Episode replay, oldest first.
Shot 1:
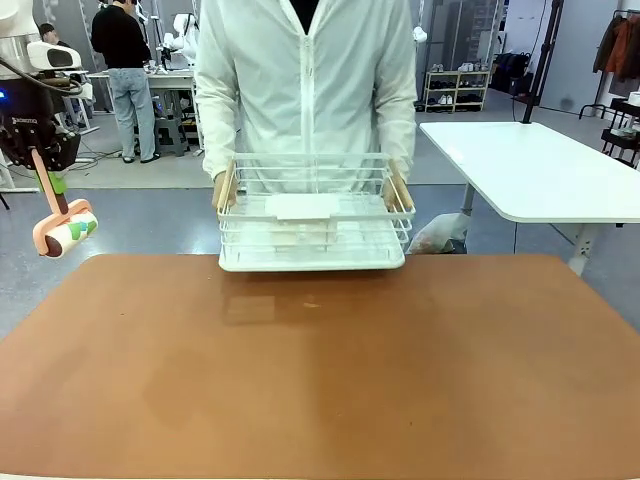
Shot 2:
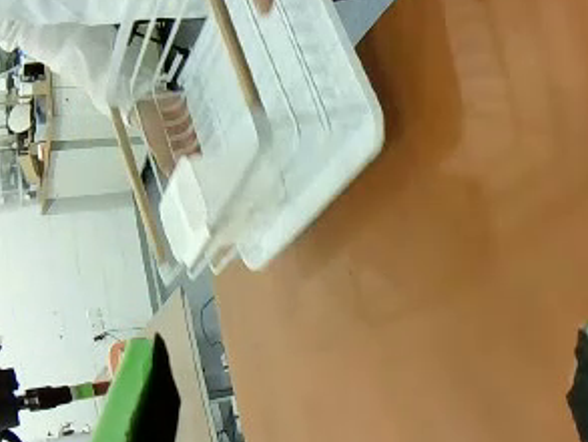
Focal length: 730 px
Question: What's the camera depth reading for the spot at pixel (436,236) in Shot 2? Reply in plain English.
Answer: Somewhere near 0.715 m.

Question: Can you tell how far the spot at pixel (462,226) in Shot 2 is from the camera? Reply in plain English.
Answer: Depth: 0.673 m.

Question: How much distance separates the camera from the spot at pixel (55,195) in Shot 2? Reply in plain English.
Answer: The spot at pixel (55,195) in Shot 2 sits about 4.133 m away.

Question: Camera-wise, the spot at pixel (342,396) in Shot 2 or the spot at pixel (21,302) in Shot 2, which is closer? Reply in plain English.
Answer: Going with the spot at pixel (342,396) in Shot 2.

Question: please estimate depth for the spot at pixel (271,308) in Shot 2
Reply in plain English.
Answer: I'd estimate 1.192 m.

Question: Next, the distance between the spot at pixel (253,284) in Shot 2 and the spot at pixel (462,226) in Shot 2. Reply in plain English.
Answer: About 0.650 m.

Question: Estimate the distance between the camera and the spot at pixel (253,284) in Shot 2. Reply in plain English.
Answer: I'd say 1.272 m.

